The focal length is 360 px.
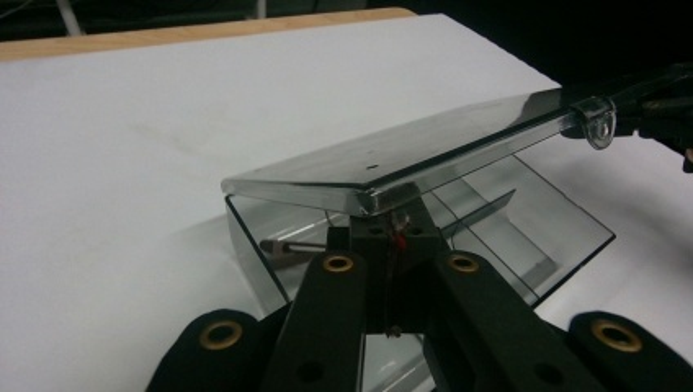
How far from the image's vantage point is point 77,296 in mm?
173

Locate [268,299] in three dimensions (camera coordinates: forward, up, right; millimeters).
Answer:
(183, -53, -40)

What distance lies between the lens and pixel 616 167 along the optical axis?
13.27 inches

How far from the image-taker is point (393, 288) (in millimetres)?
79

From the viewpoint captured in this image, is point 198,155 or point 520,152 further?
point 520,152

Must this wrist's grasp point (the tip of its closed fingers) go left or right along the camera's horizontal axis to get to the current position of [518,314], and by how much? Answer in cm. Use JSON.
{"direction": "right", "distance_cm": 1.8}

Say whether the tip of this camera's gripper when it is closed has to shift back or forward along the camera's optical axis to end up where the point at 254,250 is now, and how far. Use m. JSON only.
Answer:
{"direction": "forward", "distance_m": 0.043}

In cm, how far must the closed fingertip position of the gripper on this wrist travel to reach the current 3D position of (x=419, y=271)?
3.7

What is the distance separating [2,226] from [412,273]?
9.07 inches

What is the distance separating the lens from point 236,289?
189mm

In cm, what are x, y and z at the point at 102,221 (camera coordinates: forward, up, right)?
(20.3, -1.4, -14.1)

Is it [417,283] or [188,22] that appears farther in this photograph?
[188,22]

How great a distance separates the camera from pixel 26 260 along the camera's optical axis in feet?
0.594

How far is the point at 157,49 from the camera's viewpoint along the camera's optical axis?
33.3cm

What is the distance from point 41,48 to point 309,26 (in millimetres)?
282

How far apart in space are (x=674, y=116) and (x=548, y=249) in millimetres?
106

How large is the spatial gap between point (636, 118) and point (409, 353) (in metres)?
0.204

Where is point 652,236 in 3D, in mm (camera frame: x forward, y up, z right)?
(278, -31, 242)

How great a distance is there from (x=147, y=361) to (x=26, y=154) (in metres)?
0.168

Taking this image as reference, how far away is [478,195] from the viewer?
0.891 feet

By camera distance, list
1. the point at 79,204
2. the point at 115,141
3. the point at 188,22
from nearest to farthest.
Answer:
the point at 79,204, the point at 115,141, the point at 188,22

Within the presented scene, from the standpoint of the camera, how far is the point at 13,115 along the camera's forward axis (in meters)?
0.246

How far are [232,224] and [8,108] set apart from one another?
211 mm

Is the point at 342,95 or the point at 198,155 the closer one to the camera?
the point at 198,155

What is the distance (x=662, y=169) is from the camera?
351 millimetres

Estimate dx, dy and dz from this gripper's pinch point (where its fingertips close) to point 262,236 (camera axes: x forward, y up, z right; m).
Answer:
(0.098, -0.016, -0.060)

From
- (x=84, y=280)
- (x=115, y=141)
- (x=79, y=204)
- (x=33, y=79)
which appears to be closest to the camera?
(x=84, y=280)
